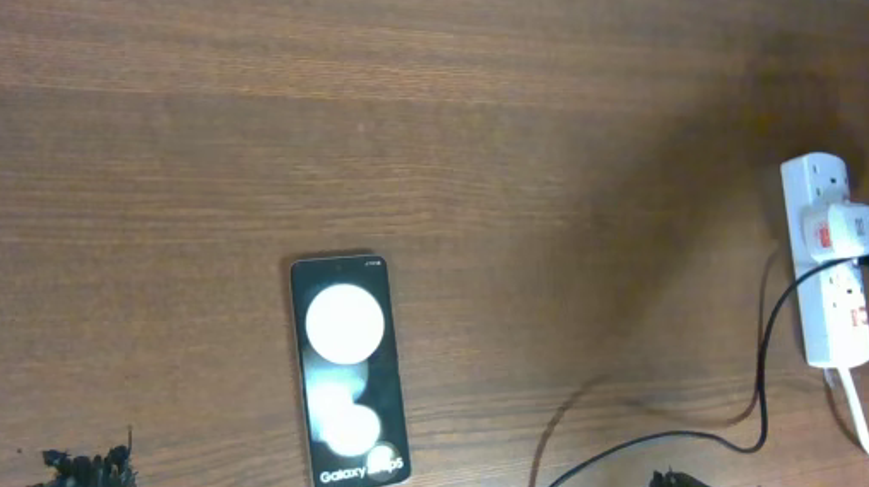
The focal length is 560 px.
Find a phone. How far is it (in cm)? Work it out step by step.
Location: (351, 387)
Opposite edges: (302, 379), (397, 368)
Apparent size = sqrt((397 - 302)^2 + (379 - 368)^2) = 96 px
True size ≈ 6.9 cm
Depth = focal length * true size / apparent size = 560 * 6.9 / 96 = 40.2 cm
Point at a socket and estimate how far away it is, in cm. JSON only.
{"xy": [815, 173], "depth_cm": 53.3}
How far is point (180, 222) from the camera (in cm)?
37.6
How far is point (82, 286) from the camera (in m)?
0.354
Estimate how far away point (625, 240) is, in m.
0.486
